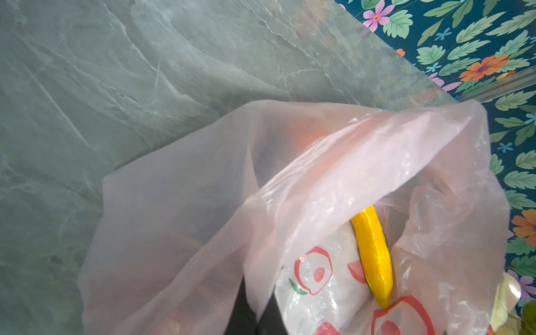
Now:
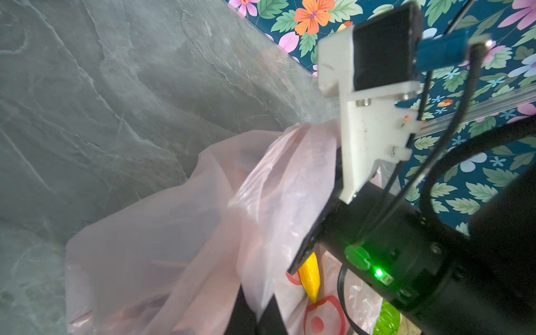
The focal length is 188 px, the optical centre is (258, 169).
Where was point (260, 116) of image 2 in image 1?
[307, 71]
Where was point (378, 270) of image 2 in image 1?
moved
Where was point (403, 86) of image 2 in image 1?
moved
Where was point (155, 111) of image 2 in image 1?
[193, 62]
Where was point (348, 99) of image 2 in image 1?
moved
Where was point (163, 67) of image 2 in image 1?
[197, 13]
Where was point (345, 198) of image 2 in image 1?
moved
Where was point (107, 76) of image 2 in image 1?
[139, 23]
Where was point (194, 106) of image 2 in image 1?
[234, 58]
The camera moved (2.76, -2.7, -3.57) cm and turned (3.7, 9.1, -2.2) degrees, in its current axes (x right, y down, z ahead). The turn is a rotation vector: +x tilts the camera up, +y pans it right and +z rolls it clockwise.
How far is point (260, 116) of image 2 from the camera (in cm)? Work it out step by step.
Match in image 1: (307, 71)
Lens distortion: small, but non-square pixels can throw off triangulation
Estimated depth ≈ 31.3 cm
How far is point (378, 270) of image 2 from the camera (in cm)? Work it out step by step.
Match in image 1: it moved, so can't triangulate
Estimated depth ≈ 10.0 cm
